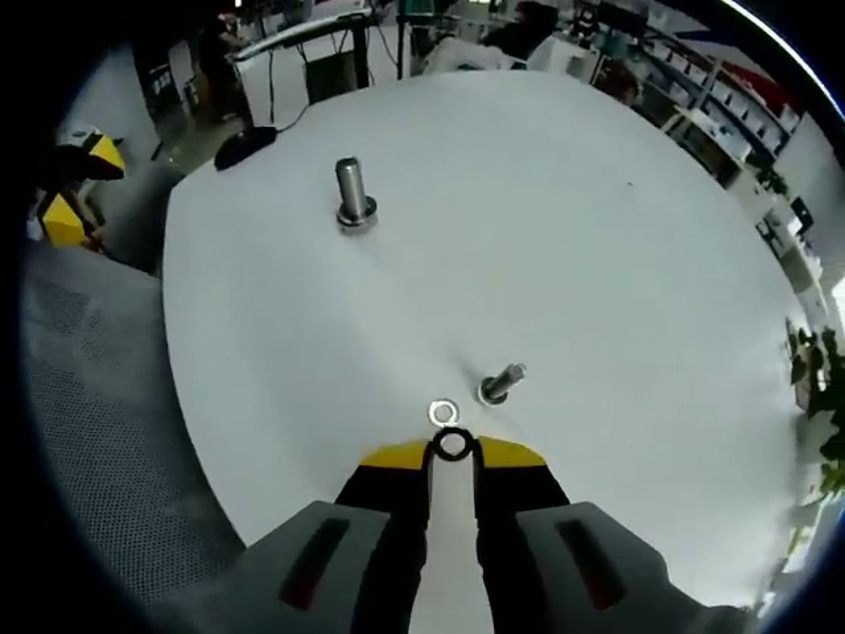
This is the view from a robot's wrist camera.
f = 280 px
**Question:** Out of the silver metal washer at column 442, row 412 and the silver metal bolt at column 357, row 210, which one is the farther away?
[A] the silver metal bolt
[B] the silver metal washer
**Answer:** [A]

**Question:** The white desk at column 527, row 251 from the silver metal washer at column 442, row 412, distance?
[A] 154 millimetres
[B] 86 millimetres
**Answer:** [A]

